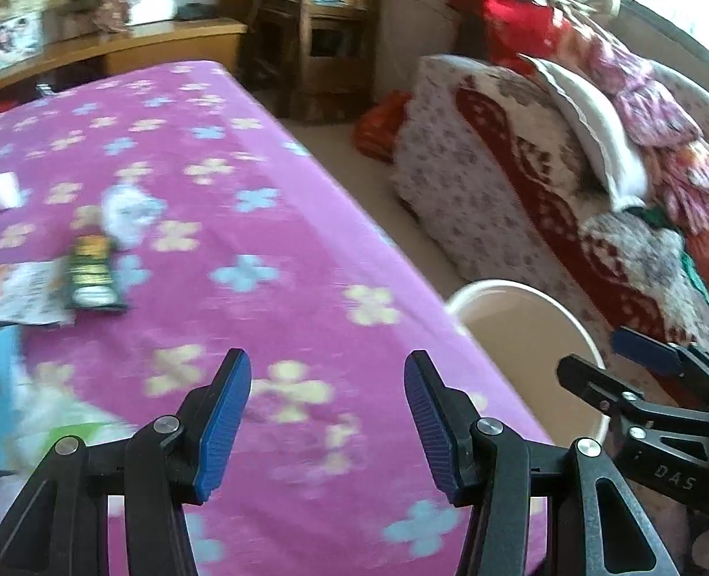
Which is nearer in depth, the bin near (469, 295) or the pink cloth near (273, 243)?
pink cloth

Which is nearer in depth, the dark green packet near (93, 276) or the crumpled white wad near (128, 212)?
dark green packet

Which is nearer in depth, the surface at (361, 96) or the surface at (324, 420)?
surface at (324, 420)

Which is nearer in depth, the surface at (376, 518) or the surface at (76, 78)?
surface at (376, 518)

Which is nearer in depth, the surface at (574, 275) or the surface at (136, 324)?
surface at (136, 324)

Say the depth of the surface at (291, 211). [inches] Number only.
12.3

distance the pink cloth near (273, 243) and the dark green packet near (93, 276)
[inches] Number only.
5.7

